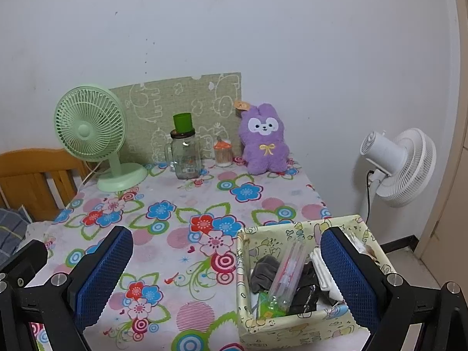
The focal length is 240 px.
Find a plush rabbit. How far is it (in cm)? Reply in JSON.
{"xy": [261, 129], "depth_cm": 68.3}
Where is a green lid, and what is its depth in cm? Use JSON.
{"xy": [184, 124], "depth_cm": 63.9}
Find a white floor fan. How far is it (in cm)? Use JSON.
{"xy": [405, 159], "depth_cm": 62.1}
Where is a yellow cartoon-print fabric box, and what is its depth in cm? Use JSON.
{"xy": [267, 240], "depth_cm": 33.3}
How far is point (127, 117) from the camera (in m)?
0.75
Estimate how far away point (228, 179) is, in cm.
67.5
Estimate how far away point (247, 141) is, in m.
0.70
